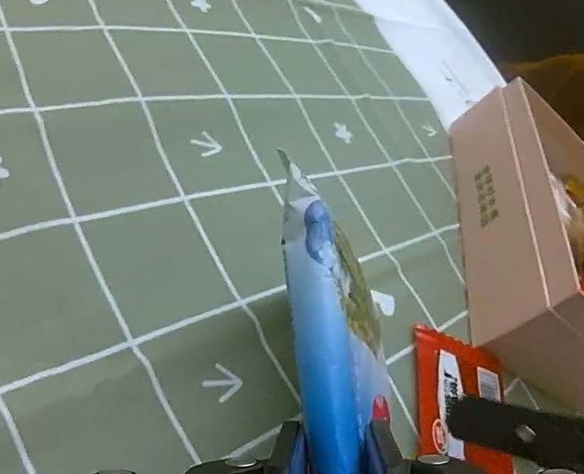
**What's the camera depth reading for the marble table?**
I can't spot any marble table.

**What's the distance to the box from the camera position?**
30.8 centimeters

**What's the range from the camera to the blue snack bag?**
13.3 centimeters

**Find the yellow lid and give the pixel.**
The camera can't see the yellow lid from here.

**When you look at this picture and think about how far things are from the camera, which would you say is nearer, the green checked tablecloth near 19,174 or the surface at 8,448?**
the surface at 8,448

